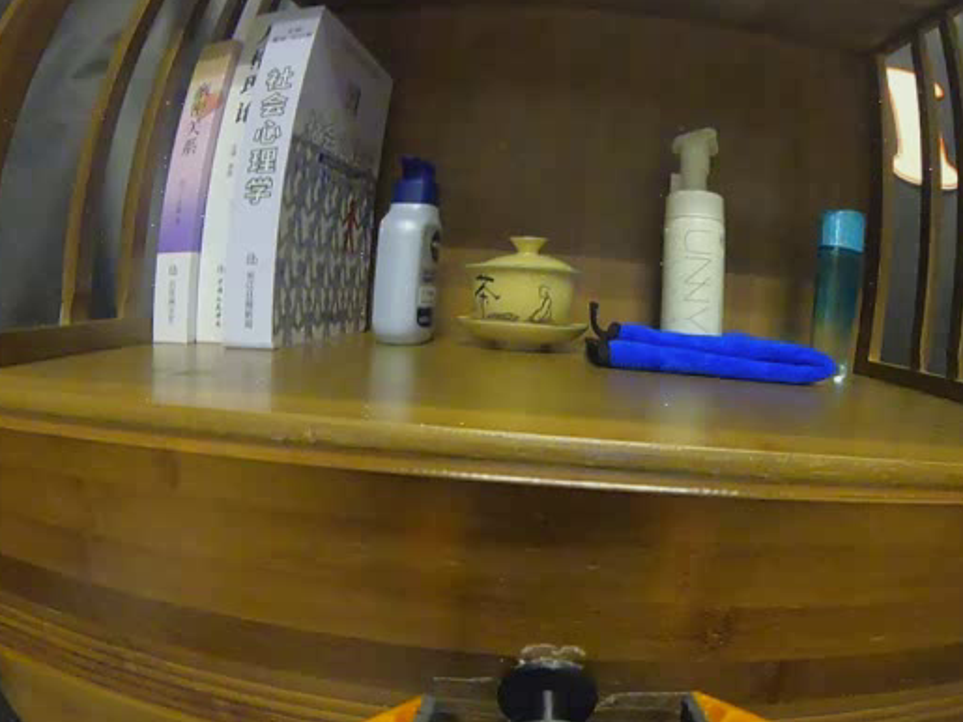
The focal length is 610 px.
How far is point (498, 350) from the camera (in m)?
0.383
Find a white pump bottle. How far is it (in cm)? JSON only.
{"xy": [690, 247], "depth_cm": 39.2}
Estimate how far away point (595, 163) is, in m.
0.449
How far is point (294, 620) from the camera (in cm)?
15.6
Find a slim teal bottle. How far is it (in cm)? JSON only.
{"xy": [840, 274], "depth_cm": 38.9}
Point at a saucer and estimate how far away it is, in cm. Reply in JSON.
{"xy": [522, 337], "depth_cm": 37.7}
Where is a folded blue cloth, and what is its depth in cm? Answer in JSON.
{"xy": [717, 354], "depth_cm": 33.5}
